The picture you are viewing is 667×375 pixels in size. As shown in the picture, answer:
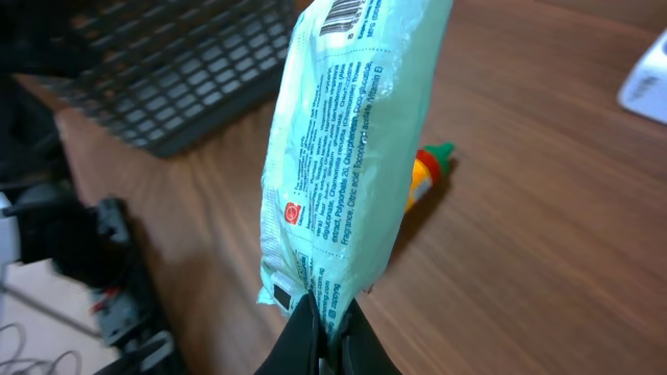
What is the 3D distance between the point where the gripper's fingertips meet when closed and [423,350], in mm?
269

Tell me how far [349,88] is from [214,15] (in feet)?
1.55

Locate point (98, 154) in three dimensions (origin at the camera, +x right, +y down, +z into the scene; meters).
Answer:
(-0.434, -0.059, 0.627)

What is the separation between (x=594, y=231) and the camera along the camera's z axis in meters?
0.34

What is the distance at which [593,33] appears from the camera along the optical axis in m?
0.48

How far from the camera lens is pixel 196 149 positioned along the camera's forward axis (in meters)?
0.56

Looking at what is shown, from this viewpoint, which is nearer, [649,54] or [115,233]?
[649,54]

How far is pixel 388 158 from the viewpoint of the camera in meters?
0.08

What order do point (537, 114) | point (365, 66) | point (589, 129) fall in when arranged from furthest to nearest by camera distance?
point (537, 114), point (589, 129), point (365, 66)

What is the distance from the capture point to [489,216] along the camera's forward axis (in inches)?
14.78

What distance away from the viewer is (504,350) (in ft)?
0.99

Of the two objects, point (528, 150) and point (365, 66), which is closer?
point (365, 66)

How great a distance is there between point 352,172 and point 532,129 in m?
0.43

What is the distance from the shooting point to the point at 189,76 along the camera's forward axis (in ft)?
1.63

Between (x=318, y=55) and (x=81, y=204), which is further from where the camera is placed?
(x=81, y=204)

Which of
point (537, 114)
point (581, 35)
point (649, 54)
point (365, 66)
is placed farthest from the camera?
point (581, 35)

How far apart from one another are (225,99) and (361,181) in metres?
0.54

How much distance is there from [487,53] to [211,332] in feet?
1.79

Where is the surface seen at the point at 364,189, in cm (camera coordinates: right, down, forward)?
(0.8, 0.1, 7.6)

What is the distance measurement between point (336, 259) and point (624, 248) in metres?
0.38

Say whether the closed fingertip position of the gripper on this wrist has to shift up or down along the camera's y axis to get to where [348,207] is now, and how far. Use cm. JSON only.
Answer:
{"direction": "up", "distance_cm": 3.0}

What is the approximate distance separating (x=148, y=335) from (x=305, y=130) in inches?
15.25

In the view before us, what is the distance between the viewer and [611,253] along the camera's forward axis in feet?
1.06

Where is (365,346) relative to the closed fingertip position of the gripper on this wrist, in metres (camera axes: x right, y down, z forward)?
(0.007, -0.004, -0.031)

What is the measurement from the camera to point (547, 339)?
0.980 ft

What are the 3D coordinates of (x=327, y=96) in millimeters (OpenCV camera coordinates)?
(-1, -21, 79)

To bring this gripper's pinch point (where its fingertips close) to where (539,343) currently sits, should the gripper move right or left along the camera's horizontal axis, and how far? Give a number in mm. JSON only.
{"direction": "right", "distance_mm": 186}
